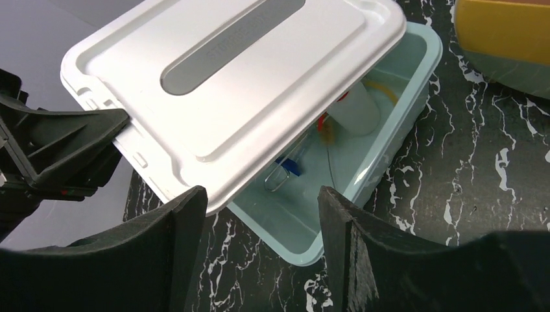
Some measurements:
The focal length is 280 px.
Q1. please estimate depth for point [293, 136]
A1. 9.2 in or so.

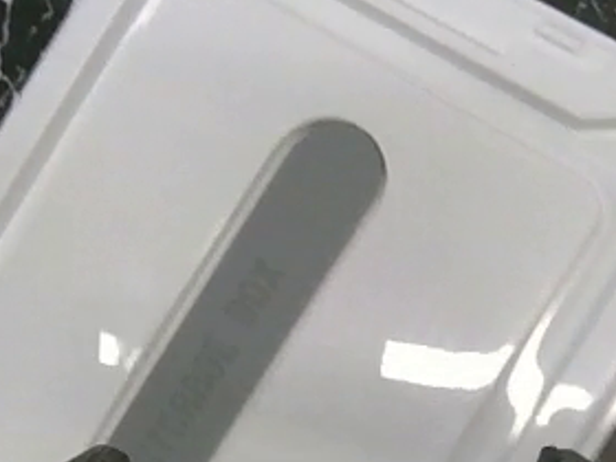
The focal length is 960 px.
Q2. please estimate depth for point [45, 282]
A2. 12.0 in or so.

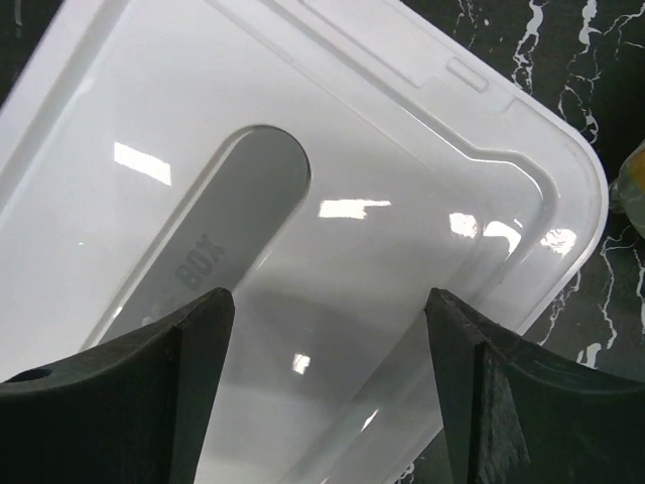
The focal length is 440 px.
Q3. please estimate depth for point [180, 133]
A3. 6.4 in or so.

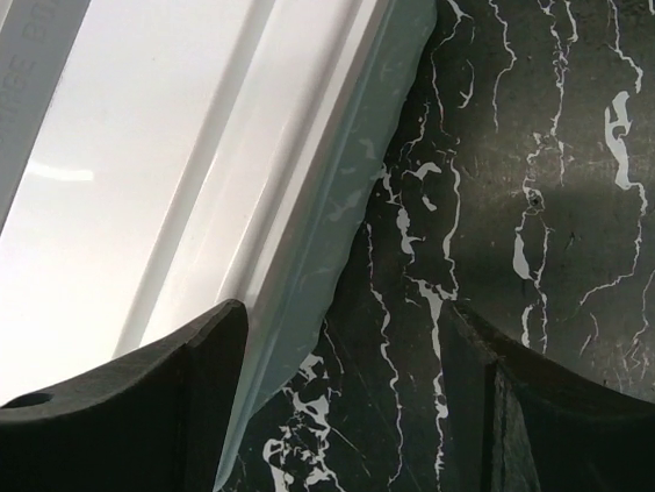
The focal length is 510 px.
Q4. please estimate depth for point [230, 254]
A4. 6.0 in or so.

